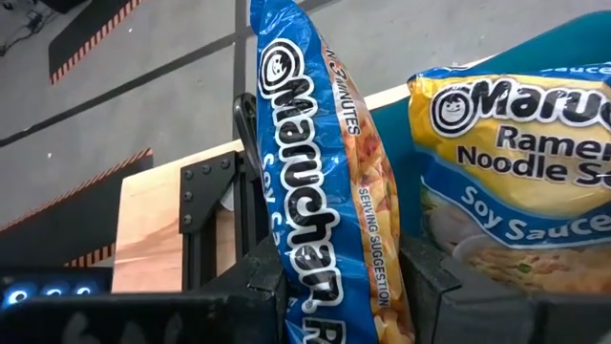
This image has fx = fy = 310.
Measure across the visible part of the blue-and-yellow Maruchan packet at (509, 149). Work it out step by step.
True size ≈ 8.7 cm
Endpoints: (509, 75), (509, 284)
Size in pixels = 284 − 75 = 209 px
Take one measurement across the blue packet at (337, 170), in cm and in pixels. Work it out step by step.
True size ≈ 3.2 cm
Endpoints: (263, 183), (389, 162)
Size in pixels = √((389 − 263)² + (183 − 162)²) = 128 px
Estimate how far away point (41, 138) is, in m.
2.163
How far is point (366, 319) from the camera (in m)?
0.065
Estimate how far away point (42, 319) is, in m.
0.036
